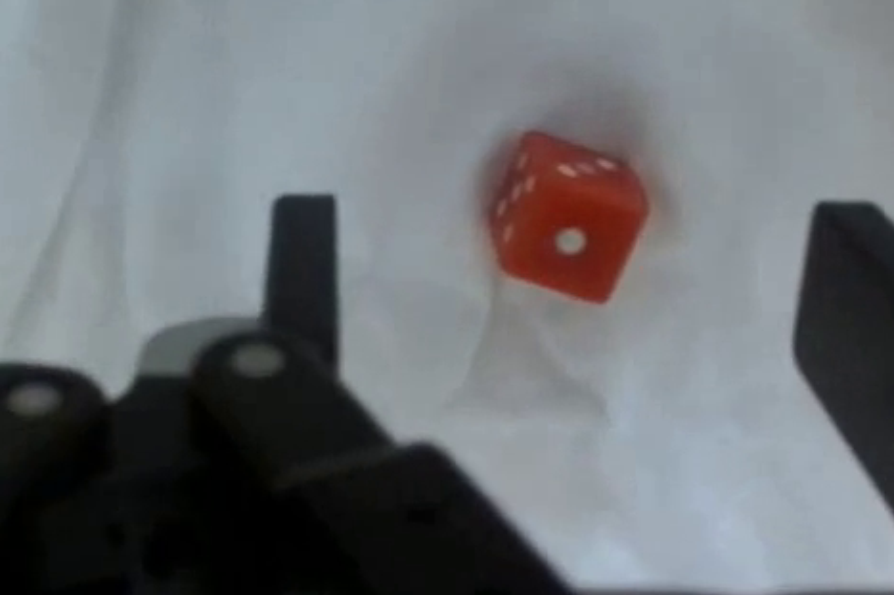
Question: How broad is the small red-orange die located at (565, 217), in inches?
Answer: approx. 0.7 in

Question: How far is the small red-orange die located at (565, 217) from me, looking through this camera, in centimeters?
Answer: approx. 17.5 cm

